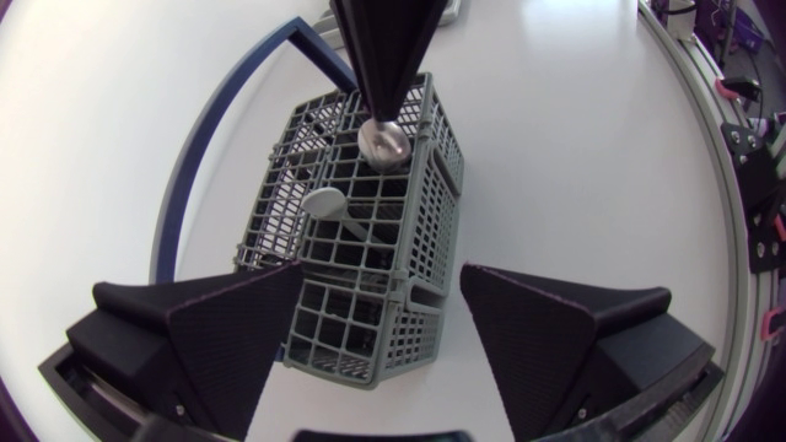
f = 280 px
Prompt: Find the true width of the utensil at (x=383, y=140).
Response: 2.7 cm

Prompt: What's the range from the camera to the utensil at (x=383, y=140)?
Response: 15.8 cm

